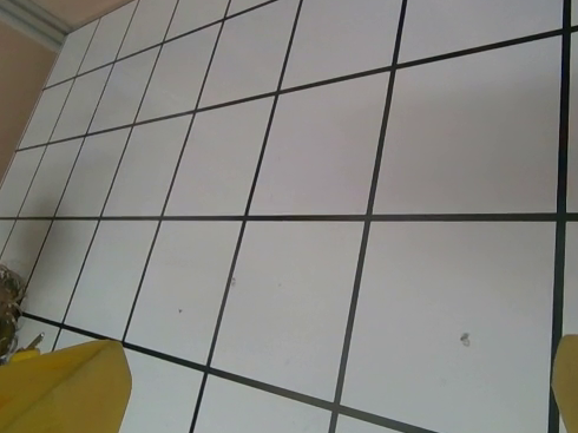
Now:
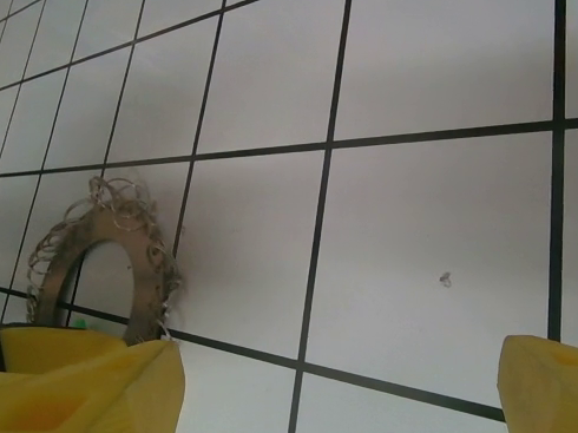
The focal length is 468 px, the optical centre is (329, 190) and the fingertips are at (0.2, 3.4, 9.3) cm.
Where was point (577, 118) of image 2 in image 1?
[577, 213]
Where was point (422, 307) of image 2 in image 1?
[445, 362]
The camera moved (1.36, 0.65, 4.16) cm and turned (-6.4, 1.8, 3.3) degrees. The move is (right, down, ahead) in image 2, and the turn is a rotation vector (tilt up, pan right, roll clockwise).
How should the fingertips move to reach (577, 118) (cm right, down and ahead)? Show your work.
Same point in image 1: (577, 213)
Lens distortion: small
Without the rotation = (577, 213) rotated by (6.4, -1.8, -3.3) degrees = (558, 147)
Disparity in y = 147 - 118 = 29 px
Pixels from centre = 147 - 190 = -43 px
Depth = (focal length × move down - pixels from centre × move ahead) / disparity = (468 × 0.65 - (-43) × 4.16) / 29 = (304.2 - (-178.88)) / 29 = 483.08 / 29 = 16.7 cm
Right of the camera = (x - centre x) × depth / focal length = (577 - 329) × 16.7 / 468 = 8.8 cm
Down from the camera = (y - centre y) × depth / focal length = (118 - 190) × 16.7 / 468 = -2.6 cm
From the fingertips = (right, down, depth) - fingertips = (8.8, -2.6, 16.7) - (0.2, 3.4, 9.3) = (8.6, -6.0, 7.4) cm
Would the fingertips close on that exact spot? no
